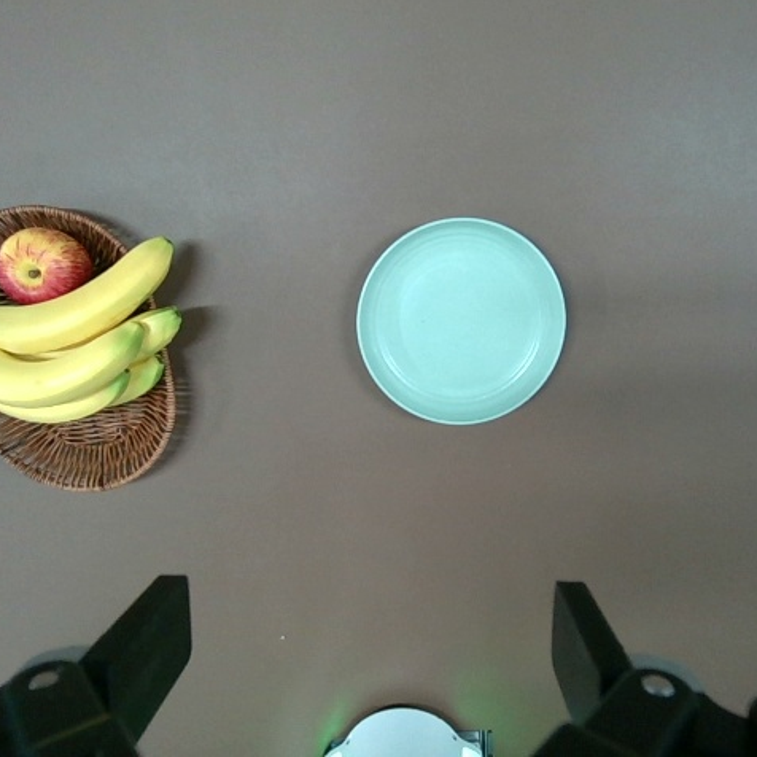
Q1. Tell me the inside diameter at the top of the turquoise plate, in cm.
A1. 19 cm

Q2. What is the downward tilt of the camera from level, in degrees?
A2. 76 degrees

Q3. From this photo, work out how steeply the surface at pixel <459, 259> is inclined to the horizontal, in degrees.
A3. 5 degrees

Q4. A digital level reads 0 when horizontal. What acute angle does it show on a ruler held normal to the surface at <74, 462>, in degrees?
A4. 55 degrees

